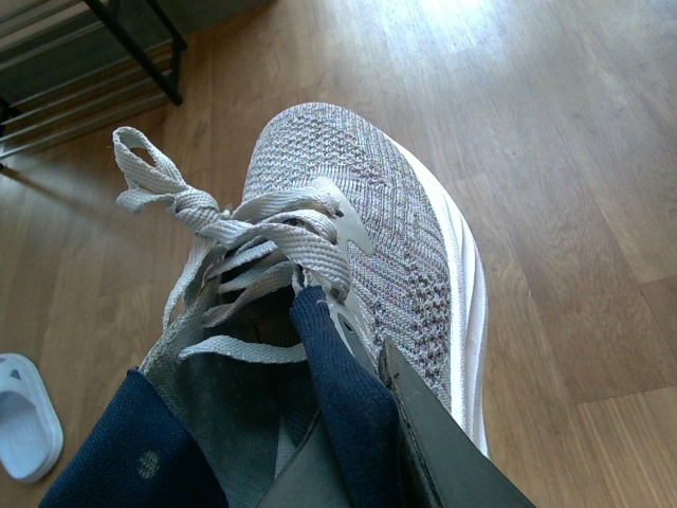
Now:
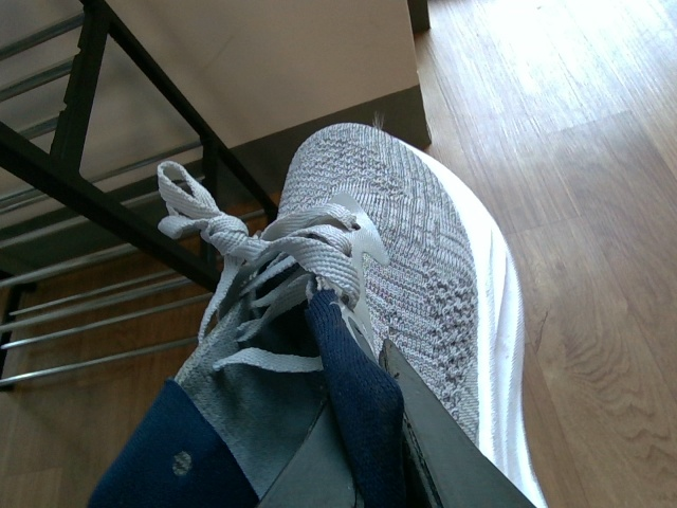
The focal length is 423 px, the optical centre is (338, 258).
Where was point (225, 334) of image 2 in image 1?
[192, 320]
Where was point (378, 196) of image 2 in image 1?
[359, 183]
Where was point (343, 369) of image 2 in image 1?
on the gripper
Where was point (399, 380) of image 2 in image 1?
on the gripper
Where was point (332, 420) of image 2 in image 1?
on the gripper
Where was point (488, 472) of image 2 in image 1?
on the gripper
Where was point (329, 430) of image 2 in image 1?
on the gripper
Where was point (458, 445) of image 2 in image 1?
on the gripper
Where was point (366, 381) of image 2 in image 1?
on the gripper
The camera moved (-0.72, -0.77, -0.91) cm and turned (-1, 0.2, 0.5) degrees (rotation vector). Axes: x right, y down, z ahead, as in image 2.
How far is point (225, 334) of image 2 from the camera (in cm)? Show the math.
Same point in image 1: (192, 320)
Lens distortion: small
Corrected for the turn = (192, 320) rotated by (1, -0.2, -0.5) degrees = (191, 314)
Shift in x = 191 - 225 = -34 px
Pixels from centre = 191 - 338 = -147 px
Depth = (focal length · move right - pixels from centre · move ahead) / shift = (423 · (-0.72) - (-147) · (-0.91)) / (-34) = (-304.56 - 133.77) / (-34) = -438.33 / (-34) = 12.9 cm
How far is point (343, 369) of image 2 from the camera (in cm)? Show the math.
Same point in image 1: it moves with the camera, so can't triangulate
Depth ≈ 7.3 cm
